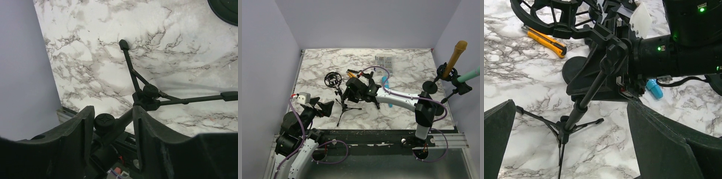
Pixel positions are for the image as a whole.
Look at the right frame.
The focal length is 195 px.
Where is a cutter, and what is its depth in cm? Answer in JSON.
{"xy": [547, 42], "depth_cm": 53.5}
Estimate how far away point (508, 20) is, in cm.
55.6
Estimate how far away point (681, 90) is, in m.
0.61
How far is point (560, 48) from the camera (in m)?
0.53
